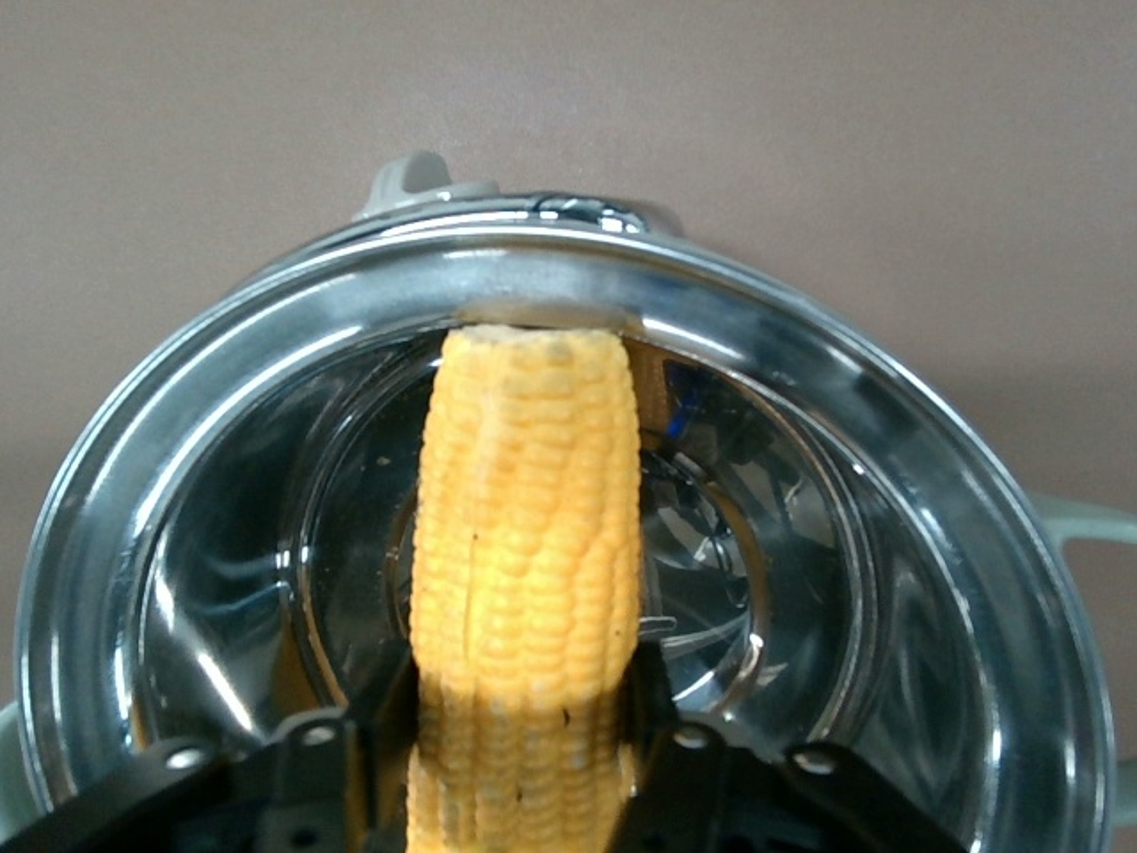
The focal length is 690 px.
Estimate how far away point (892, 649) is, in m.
0.18
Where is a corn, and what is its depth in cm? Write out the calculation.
Position in the image: (528, 569)
Edges: (413, 588), (640, 590)
Span in pixels = sqrt((640 - 413)**2 + (590 - 588)**2) = 227 px
Real span ~ 4.7 cm
Depth = focal length * real span / span in pixels = 690 * 4.7 / 227 = 14.3 cm
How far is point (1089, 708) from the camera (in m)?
0.13
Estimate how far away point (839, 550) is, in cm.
18.7
